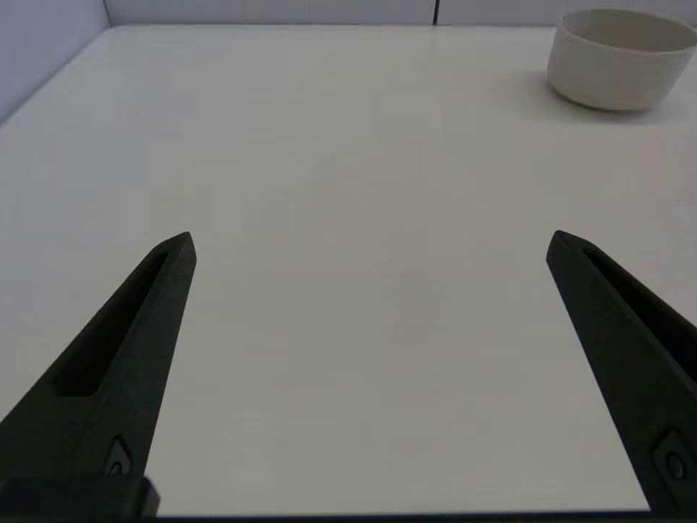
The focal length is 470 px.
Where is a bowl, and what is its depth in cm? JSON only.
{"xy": [622, 58], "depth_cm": 37.0}
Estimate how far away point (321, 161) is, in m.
0.348
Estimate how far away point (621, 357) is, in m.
0.089
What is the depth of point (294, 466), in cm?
18.6
